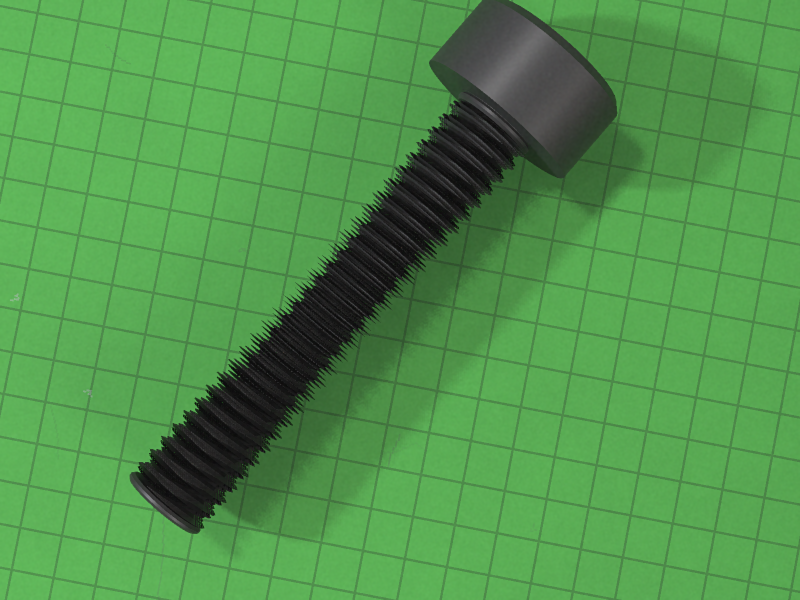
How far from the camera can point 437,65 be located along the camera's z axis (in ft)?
1.189

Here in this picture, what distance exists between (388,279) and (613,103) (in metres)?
0.060

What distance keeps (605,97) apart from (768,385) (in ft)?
0.256

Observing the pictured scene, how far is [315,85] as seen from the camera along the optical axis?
15.21 inches

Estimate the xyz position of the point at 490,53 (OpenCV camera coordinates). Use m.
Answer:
(0.018, -0.050, 0.350)

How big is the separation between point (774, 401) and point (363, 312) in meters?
0.097

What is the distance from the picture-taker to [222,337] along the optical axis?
38.4 cm

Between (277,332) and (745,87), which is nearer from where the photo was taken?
(277,332)

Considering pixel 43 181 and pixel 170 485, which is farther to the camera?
pixel 43 181

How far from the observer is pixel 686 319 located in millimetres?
384

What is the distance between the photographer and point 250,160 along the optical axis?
386 mm

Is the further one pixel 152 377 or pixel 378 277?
pixel 152 377

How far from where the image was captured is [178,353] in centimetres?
38.4

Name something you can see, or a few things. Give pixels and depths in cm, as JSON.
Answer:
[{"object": "bolt", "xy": [489, 125], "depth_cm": 35.8}]

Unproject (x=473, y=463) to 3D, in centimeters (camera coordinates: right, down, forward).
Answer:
(1.6, 3.6, 38.3)

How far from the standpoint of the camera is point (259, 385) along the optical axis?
35.9 cm

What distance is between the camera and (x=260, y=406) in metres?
0.356

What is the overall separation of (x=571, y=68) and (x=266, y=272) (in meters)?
0.085
